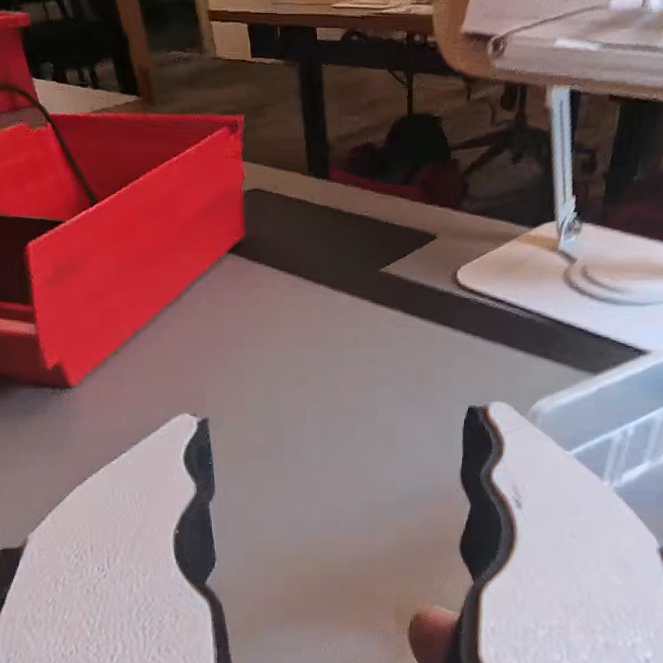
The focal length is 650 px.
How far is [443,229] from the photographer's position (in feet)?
2.12

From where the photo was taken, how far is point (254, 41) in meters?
2.38

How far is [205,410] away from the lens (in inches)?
16.18

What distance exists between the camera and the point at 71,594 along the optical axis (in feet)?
0.26

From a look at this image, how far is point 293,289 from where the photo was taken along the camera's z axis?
557 mm

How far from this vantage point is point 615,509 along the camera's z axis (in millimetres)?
94

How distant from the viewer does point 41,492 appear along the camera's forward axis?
0.35m

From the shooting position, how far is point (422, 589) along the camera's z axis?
0.28m
